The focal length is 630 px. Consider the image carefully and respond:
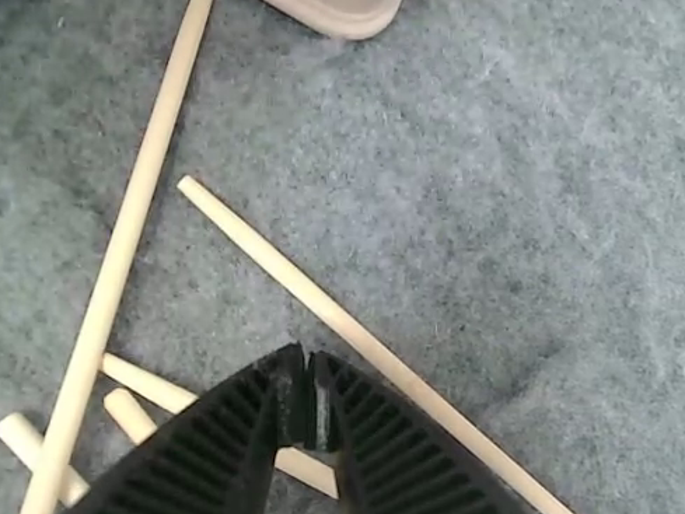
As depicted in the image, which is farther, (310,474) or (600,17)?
(600,17)

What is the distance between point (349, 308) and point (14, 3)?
0.108m

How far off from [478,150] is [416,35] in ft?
0.127

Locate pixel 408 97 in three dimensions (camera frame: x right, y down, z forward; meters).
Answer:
(0.019, -0.046, 0.183)

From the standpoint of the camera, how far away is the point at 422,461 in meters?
0.096

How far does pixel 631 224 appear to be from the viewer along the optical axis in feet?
0.656

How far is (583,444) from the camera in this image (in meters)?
0.178

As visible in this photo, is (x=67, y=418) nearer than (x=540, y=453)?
Yes

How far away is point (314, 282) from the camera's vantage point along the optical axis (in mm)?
162

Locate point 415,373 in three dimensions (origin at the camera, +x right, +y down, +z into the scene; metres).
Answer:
(0.019, 0.031, 0.166)

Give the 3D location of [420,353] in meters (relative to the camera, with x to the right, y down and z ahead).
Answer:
(0.021, 0.026, 0.169)

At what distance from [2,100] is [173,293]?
58mm

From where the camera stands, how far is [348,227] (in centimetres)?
16.9

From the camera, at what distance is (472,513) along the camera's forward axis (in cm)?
8.5

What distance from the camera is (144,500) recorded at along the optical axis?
86 mm

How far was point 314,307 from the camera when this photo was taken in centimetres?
15.9

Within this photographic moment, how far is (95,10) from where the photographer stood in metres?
0.158

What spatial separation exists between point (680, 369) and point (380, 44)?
13.5 centimetres

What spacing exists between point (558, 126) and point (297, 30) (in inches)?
3.41

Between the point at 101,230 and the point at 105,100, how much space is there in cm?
3.3

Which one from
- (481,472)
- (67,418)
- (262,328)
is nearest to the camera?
(481,472)

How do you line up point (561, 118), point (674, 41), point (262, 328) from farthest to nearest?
point (674, 41)
point (561, 118)
point (262, 328)

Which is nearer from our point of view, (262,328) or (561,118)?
(262,328)
